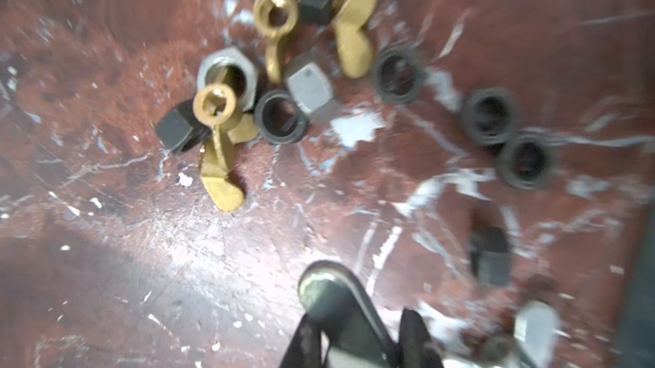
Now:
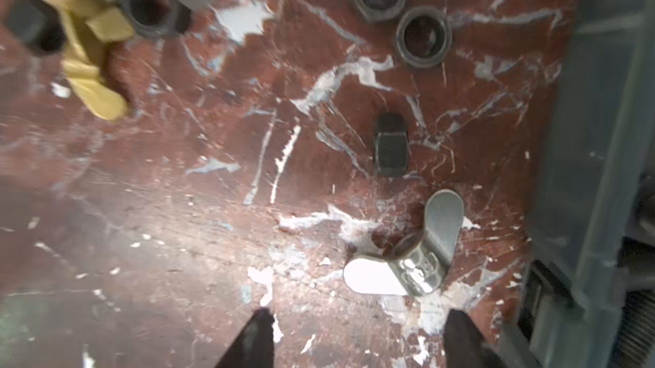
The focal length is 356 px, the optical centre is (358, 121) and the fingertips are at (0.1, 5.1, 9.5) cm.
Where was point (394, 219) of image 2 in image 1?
[484, 320]
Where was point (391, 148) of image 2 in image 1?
[500, 269]
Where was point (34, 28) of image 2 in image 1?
[183, 138]
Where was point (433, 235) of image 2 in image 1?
[526, 346]
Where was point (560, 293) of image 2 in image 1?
out of view
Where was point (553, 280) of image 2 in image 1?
out of view
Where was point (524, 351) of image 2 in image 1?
out of view
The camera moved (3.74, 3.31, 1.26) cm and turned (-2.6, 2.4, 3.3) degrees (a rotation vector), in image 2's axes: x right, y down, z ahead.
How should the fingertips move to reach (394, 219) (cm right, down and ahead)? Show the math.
In image 1: (484, 320)
Lens distortion: small
Without the rotation = (484, 320) rotated by (2.6, -2.4, -3.3) degrees = (475, 290)
Shift in x = 475 - 394 = 81 px
Pixels from centre = 475 - 358 = 117 px
Depth = (focal length × move right - pixels from centre × move ahead) / shift = (356 × 3.74 - 117 × 1.26) / 81 = (1331.44 - 147.42) / 81 = 1184.02 / 81 = 14.6 cm
Right of the camera ≈ 1.5 cm
Down from the camera ≈ 3.7 cm
Offset = (right, down, depth) - fingertips = (1.5, 3.7, 14.6) - (0.1, 5.1, 9.5) = (1.4, -1.4, 5.1) cm
Would the fingertips close on that exact spot? no
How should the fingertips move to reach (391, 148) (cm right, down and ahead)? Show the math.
In image 1: (500, 269)
Lens distortion: small
Without the rotation = (500, 269) rotated by (2.6, -2.4, -3.3) degrees = (488, 241)
Shift in x = 488 - 391 = 97 px
Pixels from centre = 488 - 358 = 130 px
Depth = (focal length × move right - pixels from centre × move ahead) / shift = (356 × 3.74 - 130 × 1.26) / 97 = (1331.44 - 163.8) / 97 = 1167.64 / 97 = 12.0 cm
Right of the camera = (x - centre x) × depth / focal length = (391 - 358) × 12.0 / 356 = 1.1 cm
Down from the camera = (y - centre y) × depth / focal length = (148 - 121) × 12.0 / 356 = 0.9 cm
Offset = (right, down, depth) - fingertips = (1.1, 0.9, 12.0) - (0.1, 5.1, 9.5) = (1.0, -4.2, 2.5) cm
Would the fingertips close on that exact spot? no
